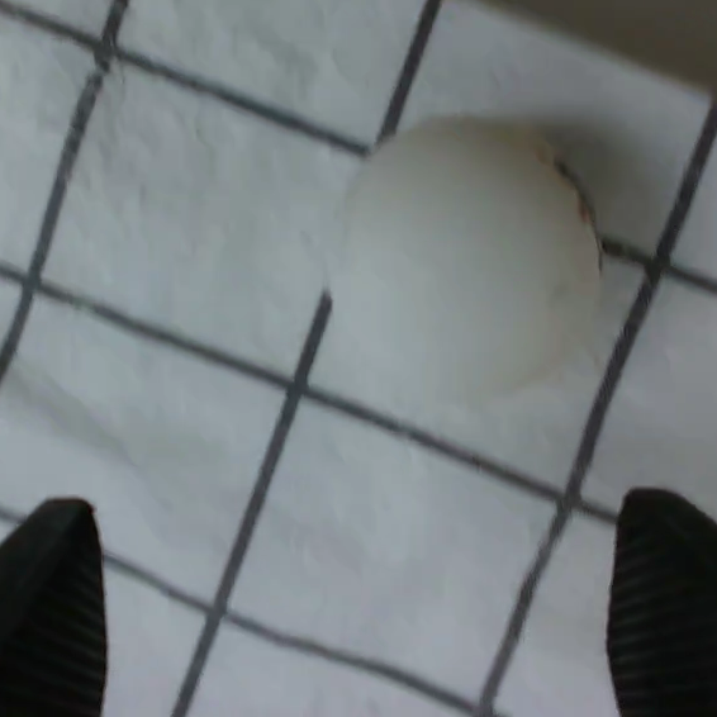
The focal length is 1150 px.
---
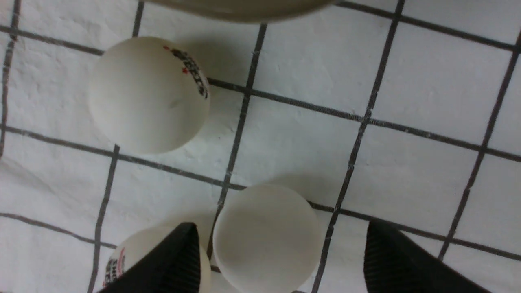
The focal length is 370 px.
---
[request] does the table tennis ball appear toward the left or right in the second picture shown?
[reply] left
